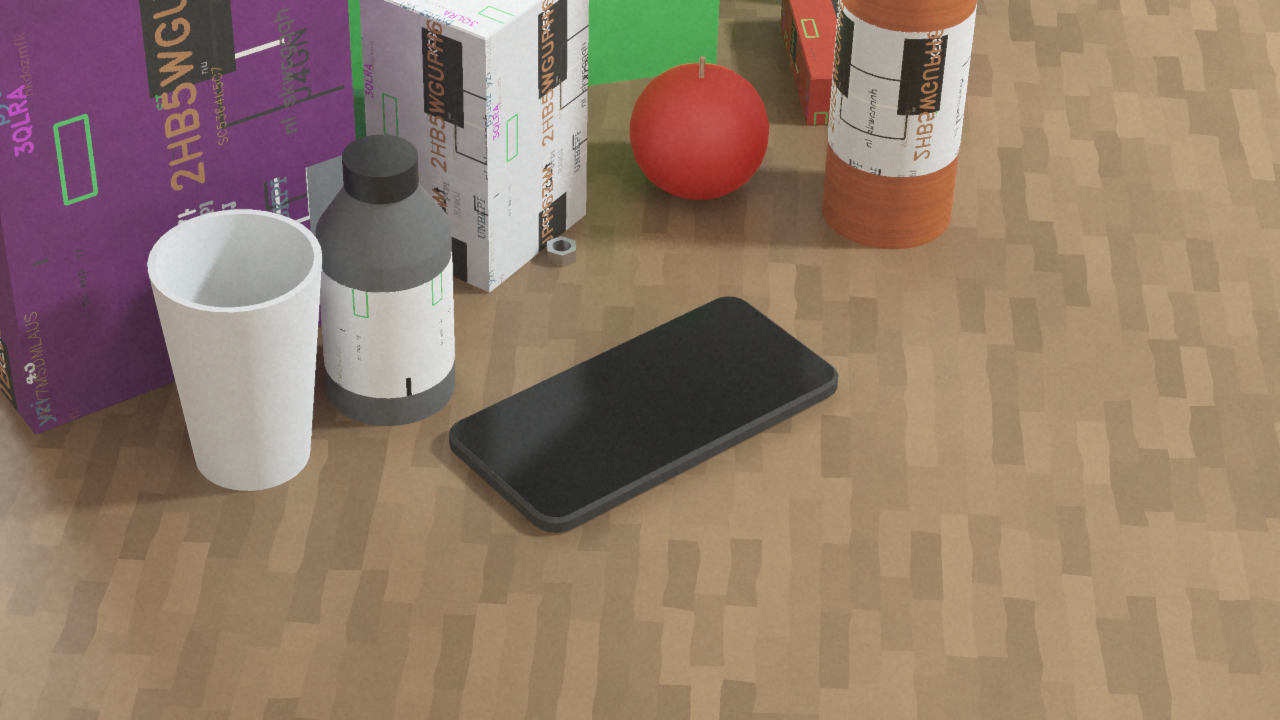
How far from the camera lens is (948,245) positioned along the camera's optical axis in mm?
1189

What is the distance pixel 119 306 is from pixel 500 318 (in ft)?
0.56

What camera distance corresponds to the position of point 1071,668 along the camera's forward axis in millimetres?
979

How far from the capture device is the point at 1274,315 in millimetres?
1153

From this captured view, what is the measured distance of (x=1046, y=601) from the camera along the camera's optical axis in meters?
1.01

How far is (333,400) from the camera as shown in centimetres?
108.7

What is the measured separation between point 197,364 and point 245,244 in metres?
0.06

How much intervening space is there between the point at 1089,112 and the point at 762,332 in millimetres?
255

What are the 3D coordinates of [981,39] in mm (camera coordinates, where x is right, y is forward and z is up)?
(175, 1329, 164)

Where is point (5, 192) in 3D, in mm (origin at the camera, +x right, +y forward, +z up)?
(-243, 996, 64)

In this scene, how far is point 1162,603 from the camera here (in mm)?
1008

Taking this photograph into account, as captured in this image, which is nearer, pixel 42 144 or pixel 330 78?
pixel 42 144

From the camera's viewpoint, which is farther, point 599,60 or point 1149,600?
point 599,60

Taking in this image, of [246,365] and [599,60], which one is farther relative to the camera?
[599,60]

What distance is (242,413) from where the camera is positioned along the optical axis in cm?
101.5

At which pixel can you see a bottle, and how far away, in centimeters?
(386, 289), 103.6 centimeters

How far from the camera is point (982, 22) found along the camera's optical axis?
1.34m

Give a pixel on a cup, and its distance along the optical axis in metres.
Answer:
(245, 348), 0.991 metres

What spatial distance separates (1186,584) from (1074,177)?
27.9cm
